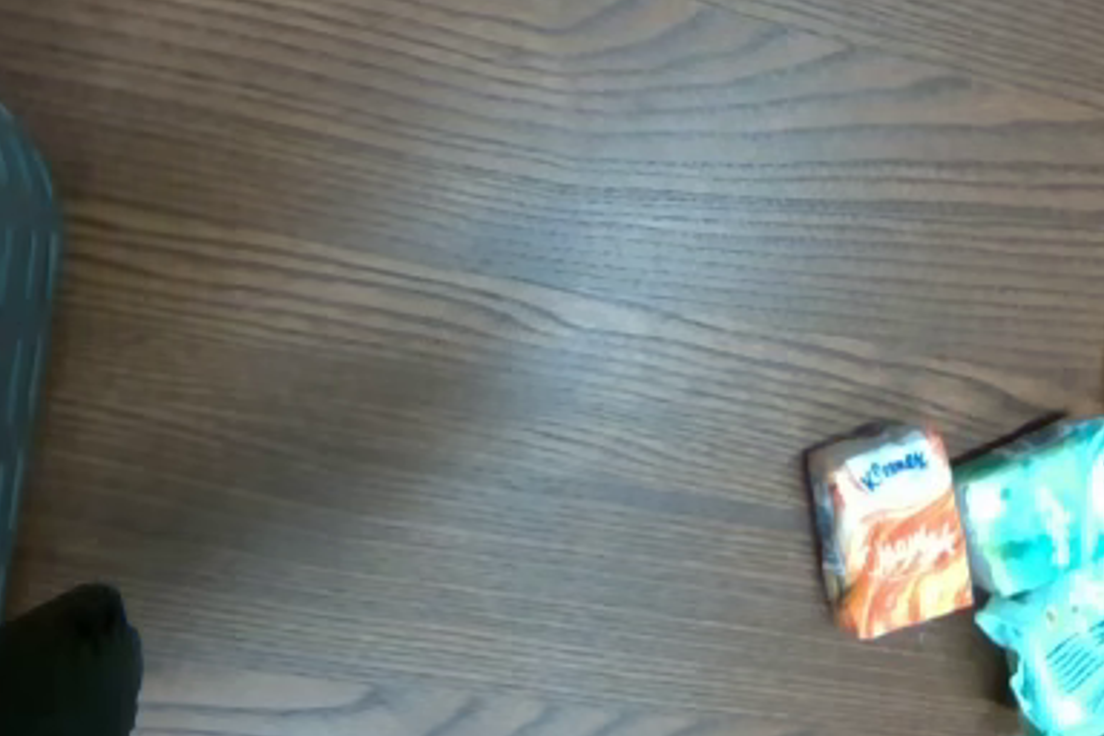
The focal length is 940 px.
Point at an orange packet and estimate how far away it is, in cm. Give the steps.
Position in the image: (886, 521)
Opposite edges: (869, 430), (905, 625)
Size in the image = √((905 - 869)² + (625 - 430)²) = 198 px
True size ≈ 7.8 cm
Depth = focal length × true size / size in the image = 940 × 7.8 / 198 = 37.0 cm
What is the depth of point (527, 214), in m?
0.360
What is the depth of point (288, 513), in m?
0.347
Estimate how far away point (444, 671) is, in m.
0.361
